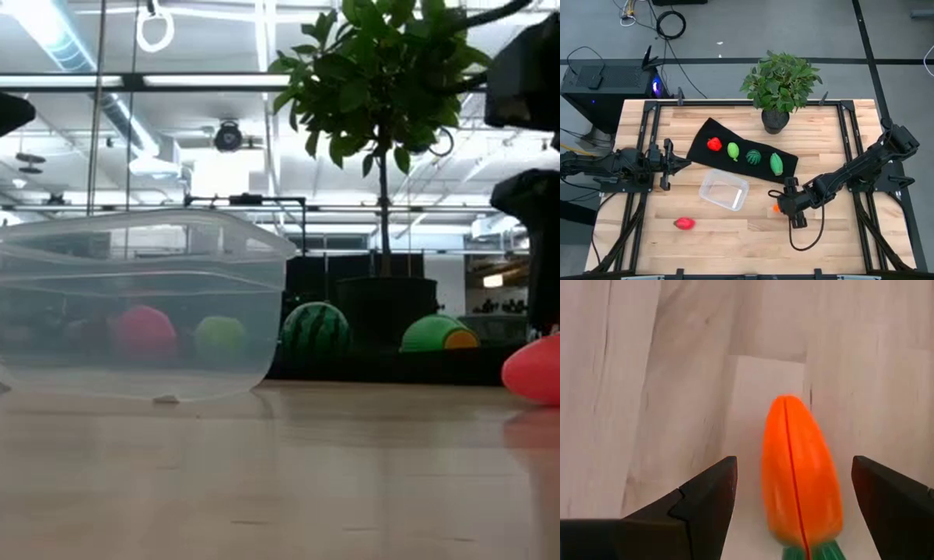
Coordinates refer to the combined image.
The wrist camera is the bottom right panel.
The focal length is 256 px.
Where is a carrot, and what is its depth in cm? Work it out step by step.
Pixel: (802, 475)
Endpoints: (761, 484), (836, 475)
Size in the image = √((836 − 761)² + (484 − 475)²) = 76 px
Real size ≈ 3.7 cm
Depth = focal length × real size / size in the image = 256 × 3.7 / 76 = 12.5 cm
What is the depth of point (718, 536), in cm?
8.2
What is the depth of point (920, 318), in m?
0.153
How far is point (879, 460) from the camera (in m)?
0.146
